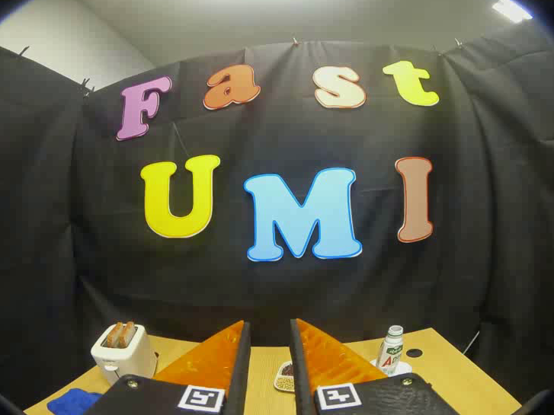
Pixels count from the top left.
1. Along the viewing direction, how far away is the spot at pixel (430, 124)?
About 698 mm.
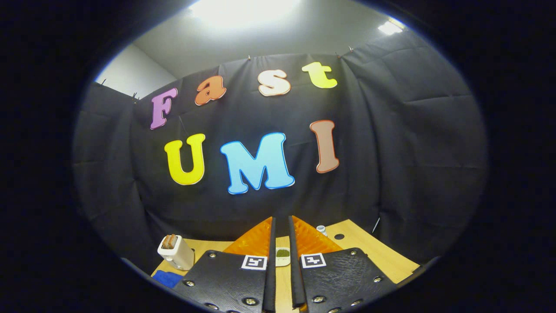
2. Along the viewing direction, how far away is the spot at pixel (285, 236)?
About 688 mm.
